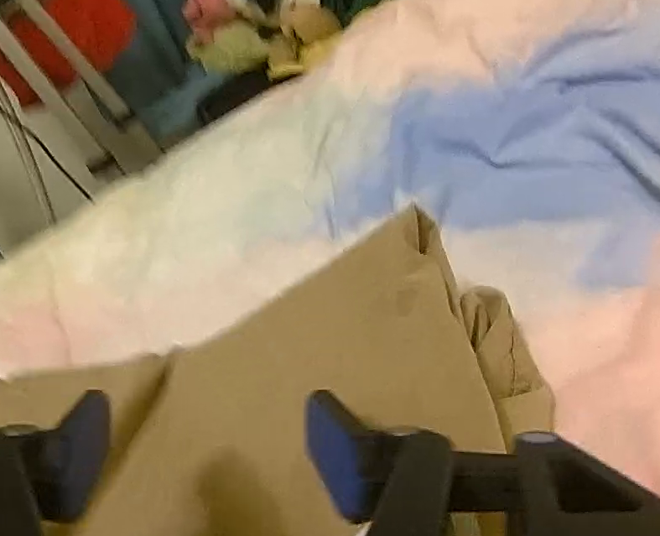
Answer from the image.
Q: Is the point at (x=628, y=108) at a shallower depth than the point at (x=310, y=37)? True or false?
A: true
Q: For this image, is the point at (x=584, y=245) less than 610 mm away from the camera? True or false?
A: true
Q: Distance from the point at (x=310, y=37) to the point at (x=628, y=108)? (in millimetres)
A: around 837 mm
